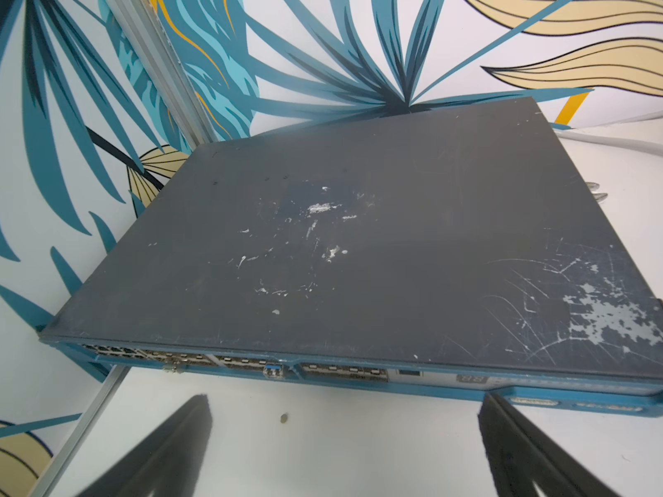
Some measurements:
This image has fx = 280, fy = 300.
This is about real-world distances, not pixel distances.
The spot at (313, 26) and the spot at (244, 19) sit about 3 inches from each other.
The estimated depth of the spot at (152, 384) from the camera is 9 inches.
In camera coordinates, the spot at (244, 19) has a depth of 14 inches.
The camera sees the spot at (227, 186) at a depth of 13 inches.
Weighing the spot at (313, 26) against the spot at (205, 287) for camera distance, the nearer is the spot at (205, 287).
The photo places the spot at (429, 90) at a depth of 14 inches.
The camera is separated from the spot at (50, 122) by 11 inches.
distance from the spot at (429, 90) to the spot at (227, 186) is roughly 11 inches
